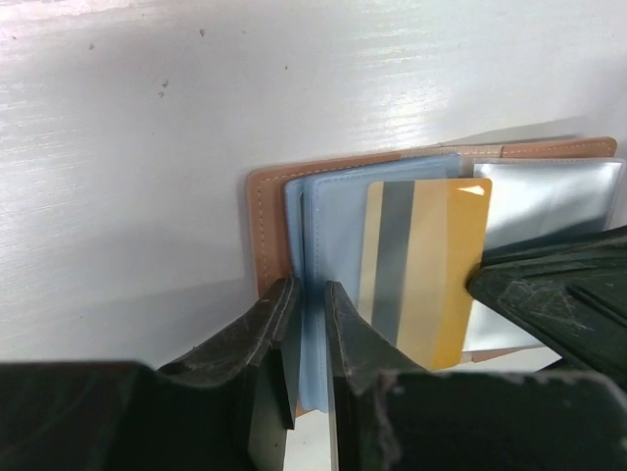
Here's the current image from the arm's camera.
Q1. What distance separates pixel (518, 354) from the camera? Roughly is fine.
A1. Depth: 24 cm.

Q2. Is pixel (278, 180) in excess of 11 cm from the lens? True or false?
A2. True

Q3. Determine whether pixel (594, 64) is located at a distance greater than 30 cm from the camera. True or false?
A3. False

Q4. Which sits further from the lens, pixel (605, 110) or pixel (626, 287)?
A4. Pixel (605, 110), I'd say.

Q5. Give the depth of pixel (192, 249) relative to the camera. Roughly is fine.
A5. 14 cm, roughly.

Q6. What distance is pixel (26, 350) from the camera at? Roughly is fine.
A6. That's 13 cm.

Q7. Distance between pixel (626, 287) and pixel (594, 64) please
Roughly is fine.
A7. Close to 10 cm.

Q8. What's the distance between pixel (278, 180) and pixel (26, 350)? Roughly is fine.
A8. Just about 9 cm.

